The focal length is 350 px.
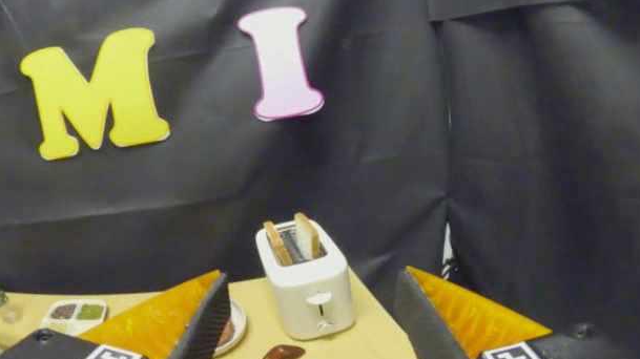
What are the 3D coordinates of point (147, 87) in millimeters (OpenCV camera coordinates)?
(-399, -234, 685)

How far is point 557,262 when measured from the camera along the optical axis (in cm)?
65.5

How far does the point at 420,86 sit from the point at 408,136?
0.166 meters

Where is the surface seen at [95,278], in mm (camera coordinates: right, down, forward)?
(-588, 320, 720)

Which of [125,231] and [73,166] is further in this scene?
[125,231]

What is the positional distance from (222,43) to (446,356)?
81.3 centimetres

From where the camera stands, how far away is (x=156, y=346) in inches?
3.30

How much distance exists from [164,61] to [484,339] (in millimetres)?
811

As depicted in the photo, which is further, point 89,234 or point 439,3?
point 439,3

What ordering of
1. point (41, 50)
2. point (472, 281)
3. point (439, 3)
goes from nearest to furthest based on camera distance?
point (41, 50), point (439, 3), point (472, 281)

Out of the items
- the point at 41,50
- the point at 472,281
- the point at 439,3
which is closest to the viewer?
the point at 41,50

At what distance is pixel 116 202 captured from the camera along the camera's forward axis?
71.0cm

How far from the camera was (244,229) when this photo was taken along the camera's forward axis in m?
0.833

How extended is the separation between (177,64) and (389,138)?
589mm

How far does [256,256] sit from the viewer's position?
86.1 cm

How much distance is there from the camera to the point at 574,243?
60.9 cm

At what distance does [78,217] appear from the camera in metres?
0.680

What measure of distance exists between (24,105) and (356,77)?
871 millimetres

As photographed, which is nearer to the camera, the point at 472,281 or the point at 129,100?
the point at 129,100

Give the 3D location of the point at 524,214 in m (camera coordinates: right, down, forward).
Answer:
(0.514, 0.113, 0.736)

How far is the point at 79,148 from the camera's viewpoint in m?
0.654

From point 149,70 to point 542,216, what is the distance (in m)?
1.014

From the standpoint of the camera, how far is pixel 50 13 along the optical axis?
0.524 m
